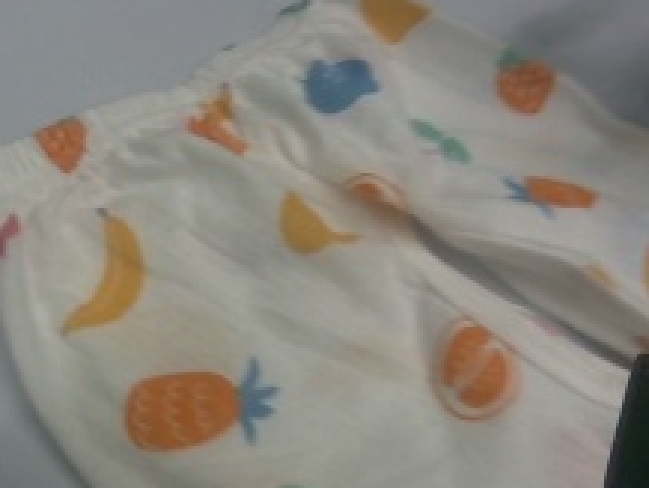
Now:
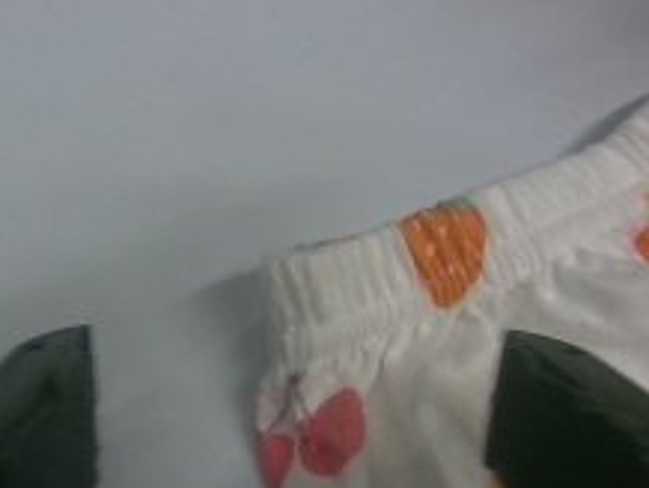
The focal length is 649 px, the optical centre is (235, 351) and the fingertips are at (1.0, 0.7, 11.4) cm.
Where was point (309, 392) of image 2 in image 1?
out of view
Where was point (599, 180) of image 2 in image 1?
[164, 99]
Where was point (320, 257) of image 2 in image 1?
out of view
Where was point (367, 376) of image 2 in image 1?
[26, 211]
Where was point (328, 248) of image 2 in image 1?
out of view
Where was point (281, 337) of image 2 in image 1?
out of view
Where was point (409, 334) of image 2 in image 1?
[48, 187]
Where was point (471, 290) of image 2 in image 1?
[82, 161]
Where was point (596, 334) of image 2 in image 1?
[158, 170]
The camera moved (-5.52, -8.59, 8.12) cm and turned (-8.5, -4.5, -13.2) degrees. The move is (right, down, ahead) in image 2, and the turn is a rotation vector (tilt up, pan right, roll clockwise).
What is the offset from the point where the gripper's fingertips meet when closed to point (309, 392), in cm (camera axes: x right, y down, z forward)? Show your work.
In image 1: out of view, so can't triangulate
Estimated depth: about 10.7 cm
Right of the camera = (x - centre x) * depth / focal length = (309 - 235) * 10.7 / 649 = 1.2 cm
Down from the camera = (y - centre y) * depth / focal length = (392 - 351) * 10.7 / 649 = 0.7 cm
From the fingertips = (right, down, depth) - fingertips = (1.2, 0.7, 10.7) - (1.0, 0.7, 11.4) = (0.2, 0.0, -0.7) cm
Is that point where the fingertips would close? yes
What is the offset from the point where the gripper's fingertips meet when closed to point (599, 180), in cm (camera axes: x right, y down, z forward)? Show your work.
In image 1: (164, 99)
Lens distortion: small
With the camera's turn undone = (164, 99) rotated by (8.5, 4.5, 13.2) degrees = (287, -23)
Disparity in x = 287 - 599 = -312 px
Pixels from centre = 287 - 235 = 52 px
Depth = (focal length * move right - pixels from centre * move ahead) / disparity = (649 * (-5.52) - 52 * 8.12) / (-312) = (-3582.48 - 422.24) / (-312) = -4004.72 / (-312) = 12.8 cm
Right of the camera = (x - centre x) * depth / focal length = (599 - 235) * 12.8 / 649 = 7.2 cm
Down from the camera = (y - centre y) * depth / focal length = (180 - 351) * 12.8 / 649 = -3.4 cm
From the fingertips = (right, down, depth) - fingertips = (7.2, -3.4, 12.8) - (1.0, 0.7, 11.4) = (6.2, -4.1, 1.4) cm
Is that point where the fingertips would close? no
